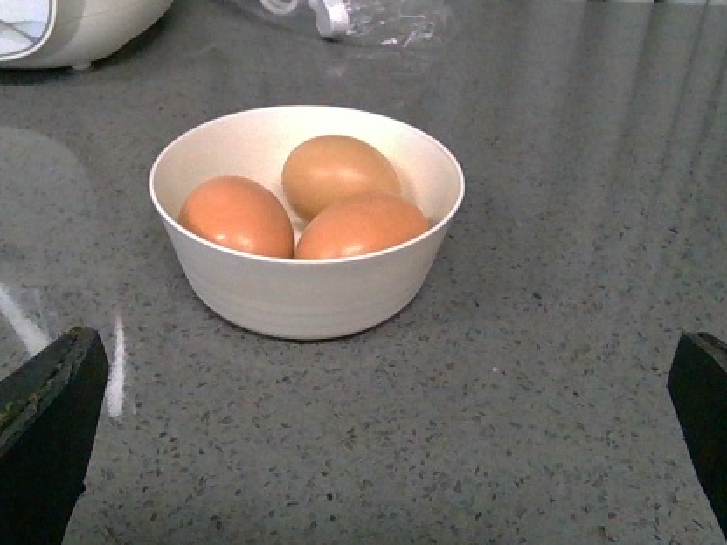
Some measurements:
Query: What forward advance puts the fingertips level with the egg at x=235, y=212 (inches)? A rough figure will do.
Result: Approximately 6 in.
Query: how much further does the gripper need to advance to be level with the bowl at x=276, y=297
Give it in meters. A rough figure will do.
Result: Approximately 0.11 m.
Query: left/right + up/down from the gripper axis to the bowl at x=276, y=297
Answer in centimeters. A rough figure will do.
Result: 2 cm left, 8 cm down.
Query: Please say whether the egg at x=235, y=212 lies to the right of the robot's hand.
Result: No.
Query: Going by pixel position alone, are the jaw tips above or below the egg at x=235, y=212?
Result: Below.
